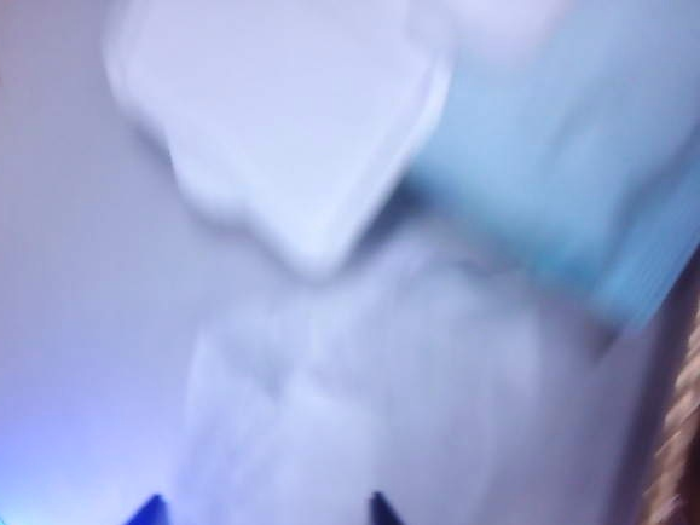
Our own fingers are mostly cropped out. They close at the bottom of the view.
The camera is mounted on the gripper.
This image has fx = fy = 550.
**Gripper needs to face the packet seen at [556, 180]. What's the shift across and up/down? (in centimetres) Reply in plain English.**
6.3 cm to the right and 3.6 cm up in the tool frame.

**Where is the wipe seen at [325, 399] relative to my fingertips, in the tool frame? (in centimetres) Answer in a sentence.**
The hand-frame displacement from the fingertips to the wipe seen at [325, 399] is 0.9 cm to the right, 4.0 cm down and 6.9 cm forward.

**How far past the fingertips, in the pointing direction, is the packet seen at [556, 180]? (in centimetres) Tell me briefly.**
Estimated 6.2 cm.

